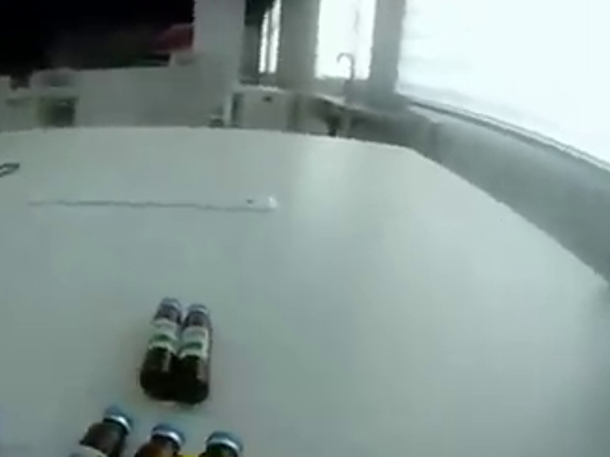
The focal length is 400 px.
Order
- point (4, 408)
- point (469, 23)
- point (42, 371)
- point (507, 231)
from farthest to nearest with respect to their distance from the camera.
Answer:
point (469, 23)
point (507, 231)
point (42, 371)
point (4, 408)

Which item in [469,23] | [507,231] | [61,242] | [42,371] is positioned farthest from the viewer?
[469,23]

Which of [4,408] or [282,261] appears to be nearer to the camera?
[4,408]

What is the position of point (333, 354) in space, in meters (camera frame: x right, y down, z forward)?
(0.019, 0.075, 0.235)

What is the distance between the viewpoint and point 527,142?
46.08 inches

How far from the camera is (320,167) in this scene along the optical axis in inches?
27.19

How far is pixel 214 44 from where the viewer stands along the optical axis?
4.190 metres

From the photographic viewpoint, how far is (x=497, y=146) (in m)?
1.322

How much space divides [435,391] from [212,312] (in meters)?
0.151

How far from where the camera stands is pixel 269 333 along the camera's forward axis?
0.802 feet

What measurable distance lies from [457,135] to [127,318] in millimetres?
1587

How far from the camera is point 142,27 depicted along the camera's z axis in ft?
12.610

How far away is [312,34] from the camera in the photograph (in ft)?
12.406

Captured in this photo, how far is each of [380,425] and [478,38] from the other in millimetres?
1686

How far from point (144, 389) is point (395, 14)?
8.107 feet

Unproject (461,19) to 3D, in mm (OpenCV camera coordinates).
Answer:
(741, -925, 1517)

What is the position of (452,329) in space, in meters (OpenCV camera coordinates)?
(0.112, 0.071, 0.277)

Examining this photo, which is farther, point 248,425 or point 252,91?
point 252,91

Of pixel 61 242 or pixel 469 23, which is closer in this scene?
pixel 61 242

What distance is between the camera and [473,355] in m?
0.250

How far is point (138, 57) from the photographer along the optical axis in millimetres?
3927

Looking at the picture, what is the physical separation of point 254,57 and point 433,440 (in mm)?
4991

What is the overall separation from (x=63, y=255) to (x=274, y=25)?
493.3 cm
